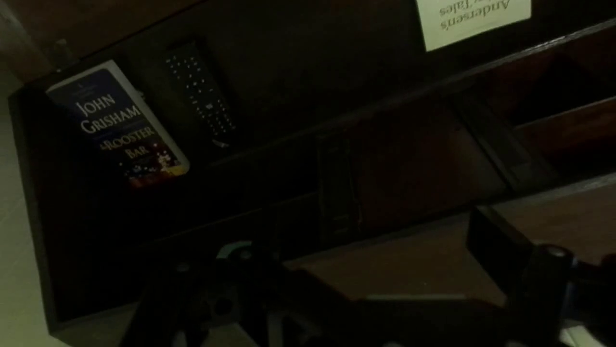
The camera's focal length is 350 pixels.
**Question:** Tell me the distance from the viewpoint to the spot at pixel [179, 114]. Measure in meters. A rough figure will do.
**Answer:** 0.55 meters.

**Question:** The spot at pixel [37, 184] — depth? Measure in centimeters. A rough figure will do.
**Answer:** 48 centimeters.

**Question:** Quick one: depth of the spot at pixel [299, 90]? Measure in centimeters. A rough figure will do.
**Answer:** 53 centimeters.

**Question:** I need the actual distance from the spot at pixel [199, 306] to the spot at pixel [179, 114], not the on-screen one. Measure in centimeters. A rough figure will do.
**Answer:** 49 centimeters.

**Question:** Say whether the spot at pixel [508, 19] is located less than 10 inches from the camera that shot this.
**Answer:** No.

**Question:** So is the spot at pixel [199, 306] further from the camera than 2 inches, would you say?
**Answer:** Yes.

